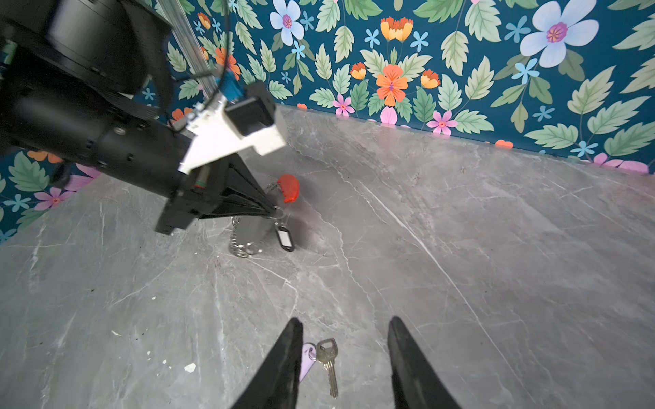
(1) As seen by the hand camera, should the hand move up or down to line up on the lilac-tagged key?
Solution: down
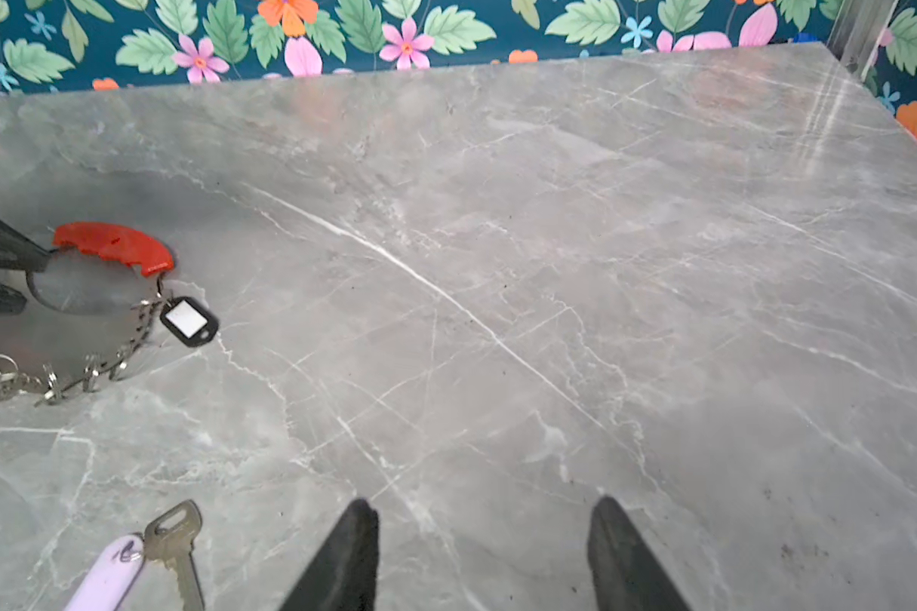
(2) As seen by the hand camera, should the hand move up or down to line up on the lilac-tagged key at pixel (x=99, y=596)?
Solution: down
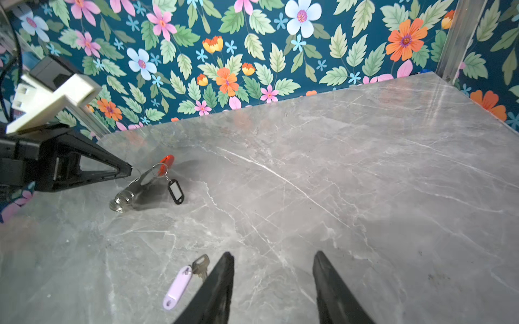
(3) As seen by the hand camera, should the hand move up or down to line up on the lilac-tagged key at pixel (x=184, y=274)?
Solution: down
